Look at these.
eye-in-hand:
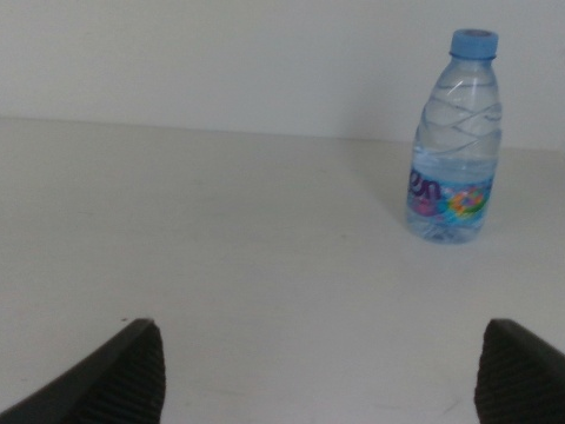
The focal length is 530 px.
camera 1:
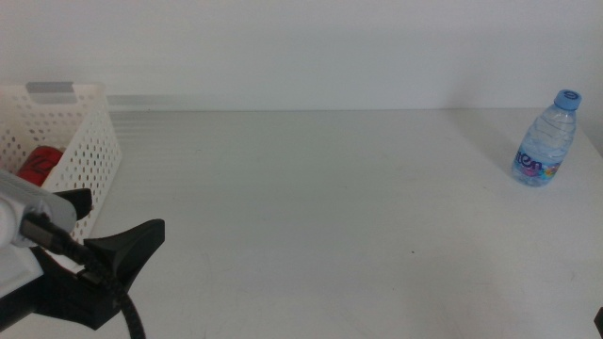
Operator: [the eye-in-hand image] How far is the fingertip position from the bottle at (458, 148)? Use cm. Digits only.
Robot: 30.5
